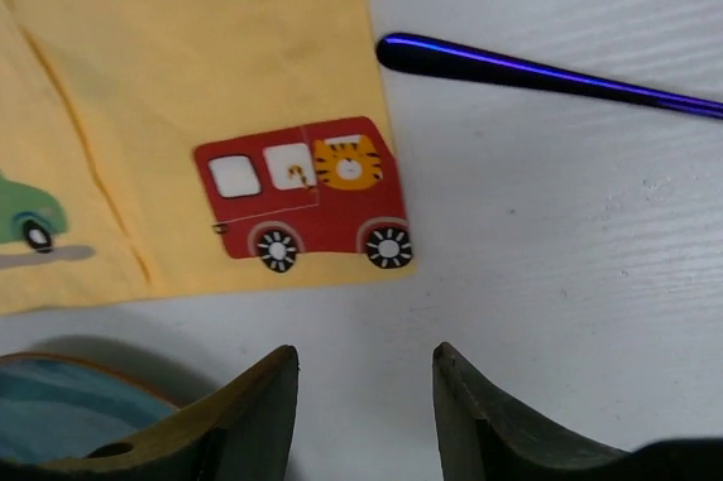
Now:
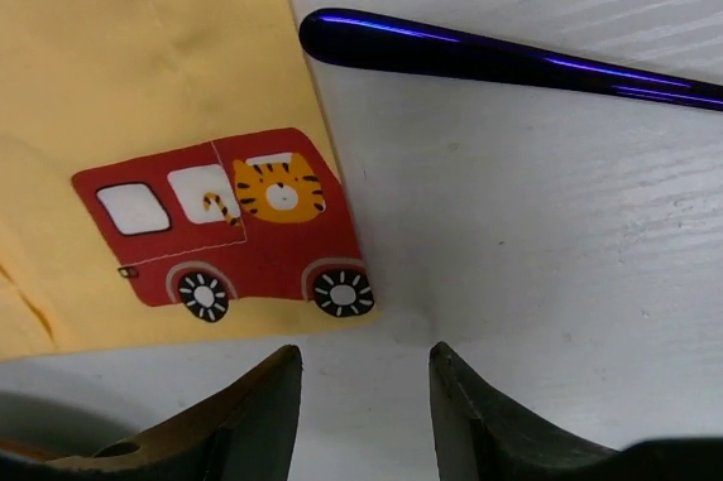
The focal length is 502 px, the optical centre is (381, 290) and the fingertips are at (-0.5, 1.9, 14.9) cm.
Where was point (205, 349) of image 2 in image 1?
[271, 296]
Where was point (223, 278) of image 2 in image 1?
[295, 235]
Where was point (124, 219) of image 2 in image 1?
[225, 184]
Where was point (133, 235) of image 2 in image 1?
[230, 198]
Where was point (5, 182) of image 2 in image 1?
[141, 152]
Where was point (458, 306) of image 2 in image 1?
[477, 262]
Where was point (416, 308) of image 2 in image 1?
[444, 263]
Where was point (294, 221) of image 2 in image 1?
[357, 188]
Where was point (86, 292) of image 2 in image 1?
[184, 245]
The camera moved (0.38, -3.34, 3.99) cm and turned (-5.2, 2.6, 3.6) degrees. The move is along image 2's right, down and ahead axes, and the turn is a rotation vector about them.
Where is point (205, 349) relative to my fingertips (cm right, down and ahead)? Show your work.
Match in image 1: (271, 296)
Lens distortion: small
Without the rotation = (271, 296) rotated by (5.2, -2.6, -3.6) degrees = (246, 258)
Shift in y = 258 - 349 = -91 px
Pixels from centre = 258 - 290 = -32 px
Depth = (focal length * move down - pixels from centre * move ahead) / shift = (502 * (-3.34) - (-32) * 3.99) / (-91) = (-1676.68 - (-127.68)) / (-91) = -1549 / (-91) = 17.0 cm
Right of the camera = (x - centre x) * depth / focal length = (205 - 381) * 17.0 / 502 = -6.0 cm
Down from the camera = (y - centre y) * depth / focal length = (349 - 290) * 17.0 / 502 = 2.0 cm
From the fingertips = (right, down, depth) - fingertips = (-6.0, 2.0, 17.0) - (-0.5, 1.9, 14.9) = (-5.5, 0.1, 2.1) cm
Between the fingers? no
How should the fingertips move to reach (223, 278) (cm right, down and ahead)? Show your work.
Match in image 1: (295, 235)
Lens distortion: small
Without the rotation = (295, 235) rotated by (5.2, -2.6, -3.6) degrees = (265, 194)
Shift in y = 194 - 278 = -84 px
Pixels from centre = 194 - 290 = -96 px
Depth = (focal length * move down - pixels from centre * move ahead) / shift = (502 * (-3.34) - (-96) * 3.99) / (-84) = (-1676.68 - (-383.04)) / (-84) = -1293.64 / (-84) = 15.4 cm
Right of the camera = (x - centre x) * depth / focal length = (223 - 381) * 15.4 / 502 = -4.8 cm
Down from the camera = (y - centre y) * depth / focal length = (278 - 290) * 15.4 / 502 = -0.4 cm
From the fingertips = (right, down, depth) - fingertips = (-4.8, -0.4, 15.4) - (-0.5, 1.9, 14.9) = (-4.3, -2.3, 0.5) cm
Between the fingers? no
